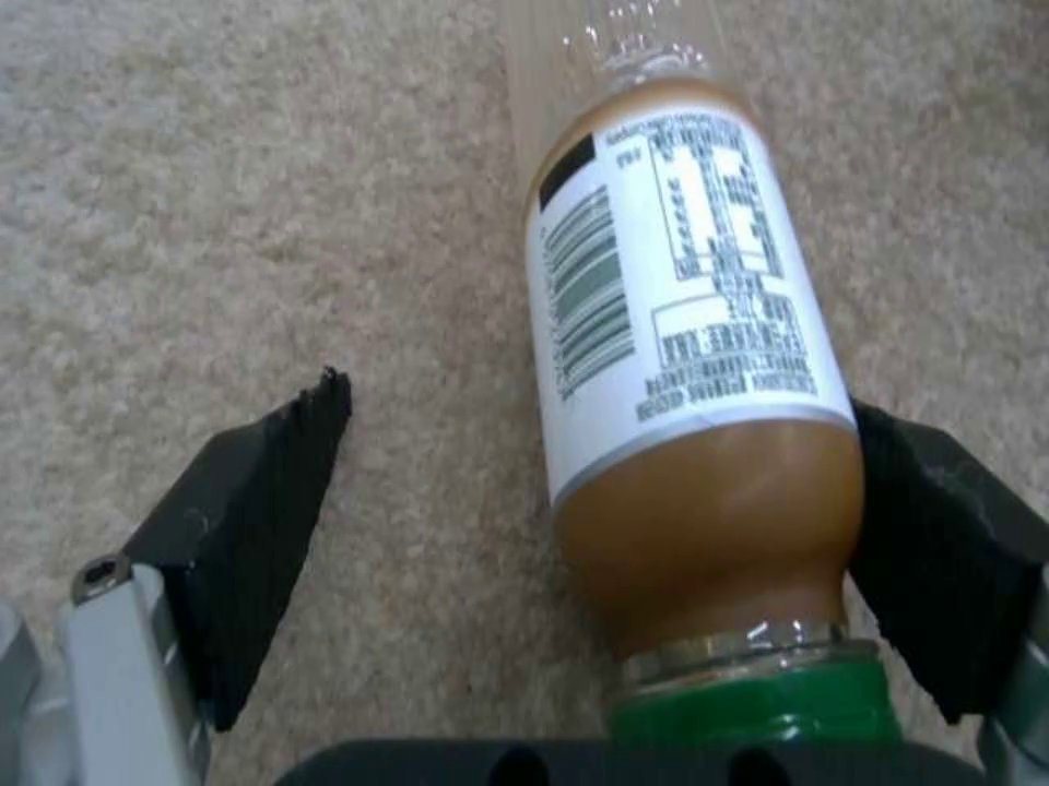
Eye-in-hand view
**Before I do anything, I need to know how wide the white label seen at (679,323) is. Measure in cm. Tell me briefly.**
The width across the white label seen at (679,323) works out to 4.7 cm.

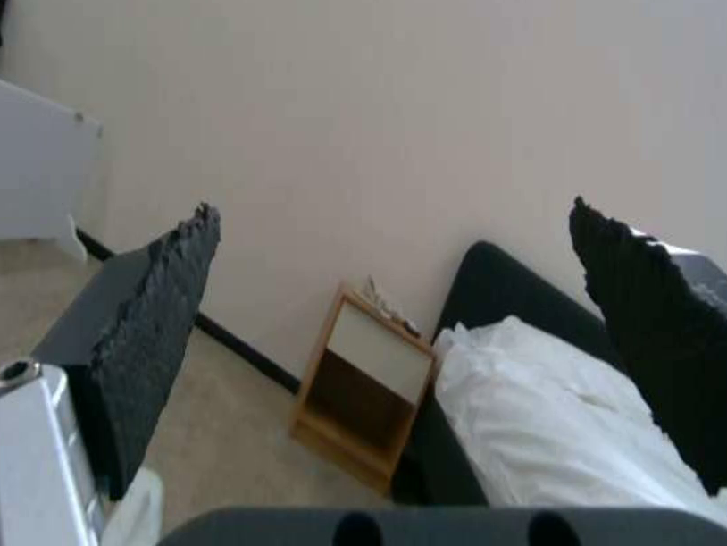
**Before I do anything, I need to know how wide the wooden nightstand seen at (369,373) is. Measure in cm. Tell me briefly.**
The width across the wooden nightstand seen at (369,373) works out to 41.2 cm.

